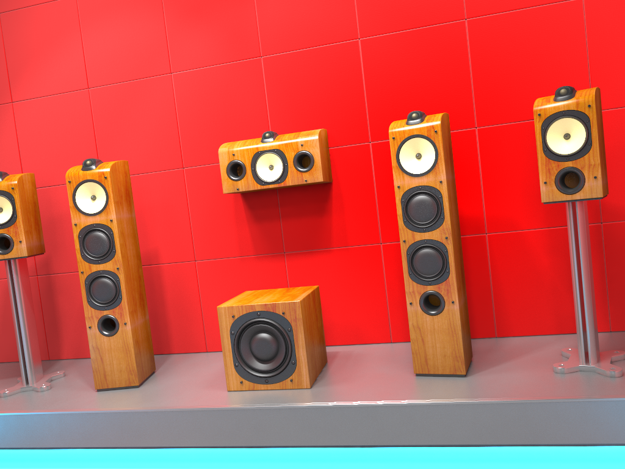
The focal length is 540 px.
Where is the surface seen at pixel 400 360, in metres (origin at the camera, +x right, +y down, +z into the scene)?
(0.39, 0.56, 2.41)

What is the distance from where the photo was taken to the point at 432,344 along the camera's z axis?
214 centimetres

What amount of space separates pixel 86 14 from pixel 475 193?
7.41ft

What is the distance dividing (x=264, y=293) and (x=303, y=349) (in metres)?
0.38

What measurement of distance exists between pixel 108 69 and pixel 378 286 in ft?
6.07

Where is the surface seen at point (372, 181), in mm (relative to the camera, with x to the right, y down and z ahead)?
(292, -262, 2659)

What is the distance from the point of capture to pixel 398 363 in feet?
7.79

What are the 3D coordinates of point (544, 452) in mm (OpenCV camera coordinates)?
(840, 787, 1958)

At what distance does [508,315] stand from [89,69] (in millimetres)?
2531

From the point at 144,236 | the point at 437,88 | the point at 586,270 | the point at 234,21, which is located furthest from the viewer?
the point at 144,236

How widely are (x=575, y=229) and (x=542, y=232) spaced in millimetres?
466

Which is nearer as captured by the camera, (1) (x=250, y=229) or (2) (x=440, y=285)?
(2) (x=440, y=285)

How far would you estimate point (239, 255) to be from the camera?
2847 mm

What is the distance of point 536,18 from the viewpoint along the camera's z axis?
7.98ft

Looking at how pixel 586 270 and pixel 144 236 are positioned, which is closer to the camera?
pixel 586 270

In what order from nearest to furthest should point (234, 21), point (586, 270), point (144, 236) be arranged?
1. point (586, 270)
2. point (234, 21)
3. point (144, 236)

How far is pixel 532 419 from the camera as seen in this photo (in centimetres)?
182

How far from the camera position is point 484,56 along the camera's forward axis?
2495 millimetres

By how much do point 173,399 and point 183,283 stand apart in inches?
32.5

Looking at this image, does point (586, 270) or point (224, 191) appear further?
point (224, 191)

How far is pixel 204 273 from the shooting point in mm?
2901

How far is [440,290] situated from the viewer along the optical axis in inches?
82.8

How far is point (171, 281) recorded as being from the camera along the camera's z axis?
9.68 feet
